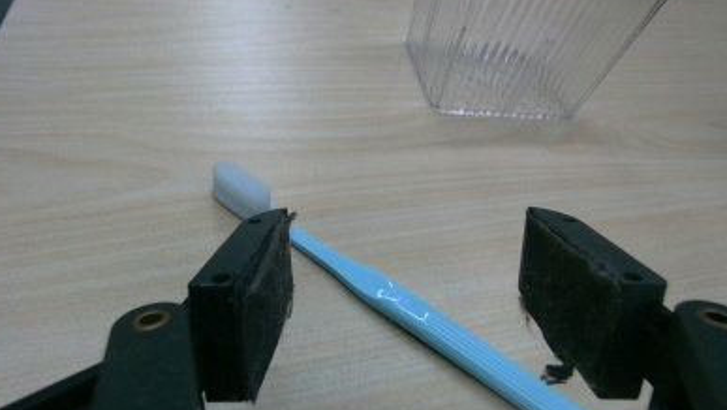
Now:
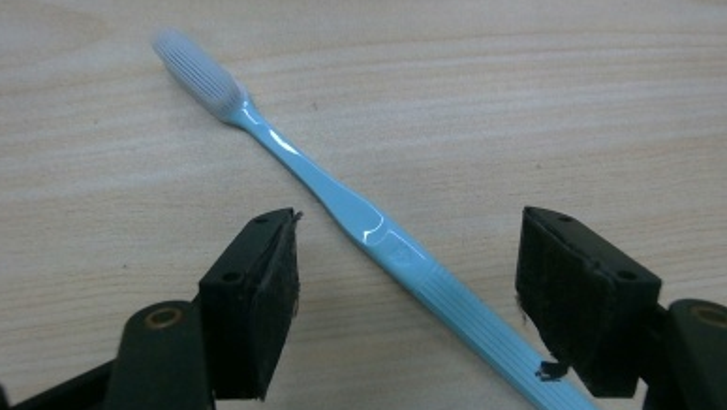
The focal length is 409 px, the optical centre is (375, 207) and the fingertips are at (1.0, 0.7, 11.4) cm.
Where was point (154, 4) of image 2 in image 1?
[206, 159]
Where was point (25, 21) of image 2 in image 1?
[107, 172]
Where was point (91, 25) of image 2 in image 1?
[156, 173]
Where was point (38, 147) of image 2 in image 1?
[104, 250]
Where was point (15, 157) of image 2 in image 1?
[81, 258]
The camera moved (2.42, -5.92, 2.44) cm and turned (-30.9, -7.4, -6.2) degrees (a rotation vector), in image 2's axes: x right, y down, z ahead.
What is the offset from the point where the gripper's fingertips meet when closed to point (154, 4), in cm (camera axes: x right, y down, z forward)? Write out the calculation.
In image 1: (206, 159)
Lens distortion: small
Corrected for the turn = (206, 159) rotated by (30.9, 7.4, 6.2) degrees = (252, -119)
Disparity in y = -119 - 4 = -123 px
Pixels from centre = -119 - 207 = -326 px
Depth = (focal length * move down - pixels from centre * move ahead) / disparity = (409 * (-5.92) - (-326) * 2.44) / (-123) = (-2421.28 - (-795.44)) / (-123) = -1625.84 / (-123) = 13.2 cm
Right of the camera = (x - centre x) * depth / focal length = (154 - 375) * 13.2 / 409 = -7.1 cm
Down from the camera = (y - centre y) * depth / focal length = (4 - 207) * 13.2 / 409 = -6.6 cm
Offset = (right, down, depth) - fingertips = (-7.1, -6.6, 13.2) - (1.0, 0.7, 11.4) = (-8.1, -7.3, 1.8) cm
Between the fingers? no
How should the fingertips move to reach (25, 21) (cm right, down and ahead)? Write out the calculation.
In image 1: (107, 172)
Lens distortion: small
Corrected for the turn = (107, 172) rotated by (30.9, 7.4, 6.2) degrees = (144, -107)
Disparity in y = -107 - 21 = -128 px
Pixels from centre = -107 - 207 = -314 px
Depth = (focal length * move down - pixels from centre * move ahead) / disparity = (409 * (-5.92) - (-314) * 2.44) / (-128) = (-2421.28 - (-766.16)) / (-128) = -1655.12 / (-128) = 12.9 cm
Right of the camera ~ -11.2 cm
Down from the camera ~ -5.9 cm
Offset = (right, down, depth) - fingertips = (-11.2, -5.9, 12.9) - (1.0, 0.7, 11.4) = (-12.2, -6.6, 1.5) cm
Between the fingers? no
